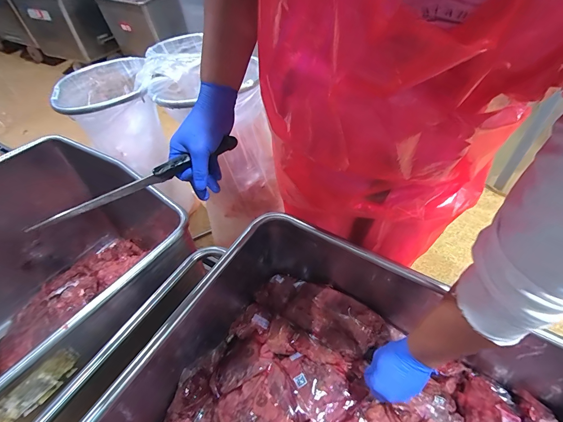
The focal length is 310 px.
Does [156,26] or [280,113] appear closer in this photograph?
[280,113]

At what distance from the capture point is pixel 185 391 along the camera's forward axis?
0.590 m

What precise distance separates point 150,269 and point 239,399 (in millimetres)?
303

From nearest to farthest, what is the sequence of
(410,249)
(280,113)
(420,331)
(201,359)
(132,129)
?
(280,113)
(420,331)
(410,249)
(201,359)
(132,129)

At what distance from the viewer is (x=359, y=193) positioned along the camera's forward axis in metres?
0.496

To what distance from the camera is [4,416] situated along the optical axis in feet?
1.578

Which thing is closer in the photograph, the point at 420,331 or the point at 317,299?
the point at 420,331

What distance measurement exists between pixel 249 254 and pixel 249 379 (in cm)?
25.1

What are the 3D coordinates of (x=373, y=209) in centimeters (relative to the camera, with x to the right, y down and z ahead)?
(15.3, -0.2, 51.0)

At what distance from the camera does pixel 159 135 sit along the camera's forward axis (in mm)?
1003

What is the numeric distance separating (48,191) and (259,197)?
791 mm

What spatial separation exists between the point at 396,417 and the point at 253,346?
311 mm

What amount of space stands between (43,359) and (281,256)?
46.9cm

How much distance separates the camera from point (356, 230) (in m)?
0.592

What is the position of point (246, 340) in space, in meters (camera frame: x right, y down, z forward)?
(-0.079, 0.298, 0.710)

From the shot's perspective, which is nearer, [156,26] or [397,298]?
[397,298]

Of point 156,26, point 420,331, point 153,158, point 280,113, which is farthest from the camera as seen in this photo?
point 156,26

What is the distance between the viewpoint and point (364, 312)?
2.165 ft

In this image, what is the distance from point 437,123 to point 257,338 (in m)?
0.602

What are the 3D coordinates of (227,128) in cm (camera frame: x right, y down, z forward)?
(-8.4, -12.7, 47.6)

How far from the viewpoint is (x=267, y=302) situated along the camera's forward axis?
0.741 meters

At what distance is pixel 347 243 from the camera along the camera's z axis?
1.847 feet

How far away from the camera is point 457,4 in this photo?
0.180 metres
